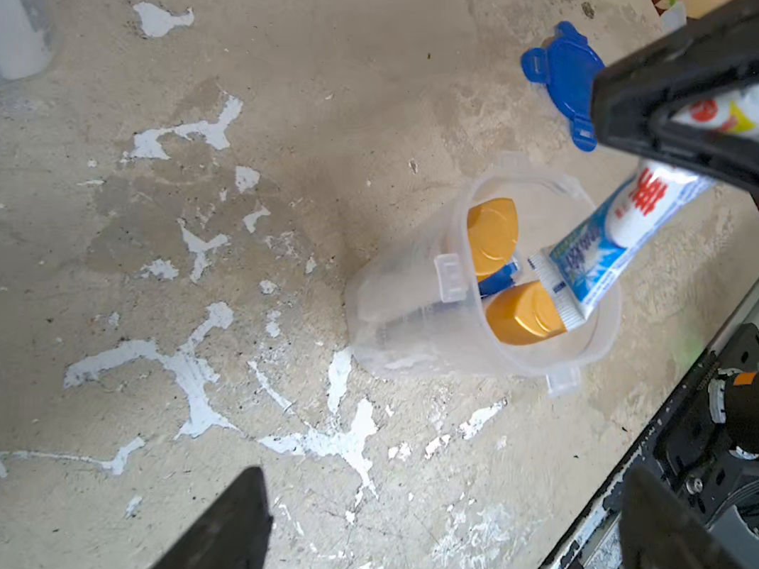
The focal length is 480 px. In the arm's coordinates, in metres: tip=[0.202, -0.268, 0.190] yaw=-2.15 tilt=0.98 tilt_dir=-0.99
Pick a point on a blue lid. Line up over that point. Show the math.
Blue lid: at (565, 64)
Spot straight below the gripper: (259, 463)
Gap right in the picture ≈ 0.224 m
Gap up in the picture ≈ 0.313 m
Picture right, in the arm's axes = (cos(yaw), sin(yaw)) = (cos(-2.15), sin(-2.15)) = (-0.547, -0.837)
Picture up, in the arm's axes = (-sin(yaw), cos(yaw)) = (0.837, -0.547)
Move = gap right × picture right + gap up × picture up = 0.224 × (-0.547, -0.837) + 0.313 × (0.837, -0.547) = (0.139, -0.359) m
Goal = tip + move = (0.202, -0.268) + (0.139, -0.359) = (0.341, -0.627) m
Length of the move = √(0.139² + (-0.359)²) = 0.385 m
Lined up already (within 0.02 m)? 0.385 ≥ 0.02, so no
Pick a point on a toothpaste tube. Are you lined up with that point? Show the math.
Toothpaste tube: at (579, 268)
Spot straight below the gripper: (259, 463)
Gap right in the picture ≈ 0.058 m
Gap up in the picture ≈ 0.059 m
Picture right, in the arm's axes = (cos(yaw), sin(yaw)) = (cos(-2.15), sin(-2.15)) = (-0.547, -0.837)
Picture up, in the arm's axes = (-sin(yaw), cos(yaw)) = (0.837, -0.547)
Move = gap right × picture right + gap up × picture up = 0.058 × (-0.547, -0.837) + 0.059 × (0.837, -0.547) = (0.018, -0.081) m
Goal = tip + move = (0.202, -0.268) + (0.018, -0.081) = (0.220, -0.349) m
Length of the move = √(0.018² + (-0.081)²) = 0.083 m
Lined up (within 0.02 m)? 0.083 ≥ 0.02, so no
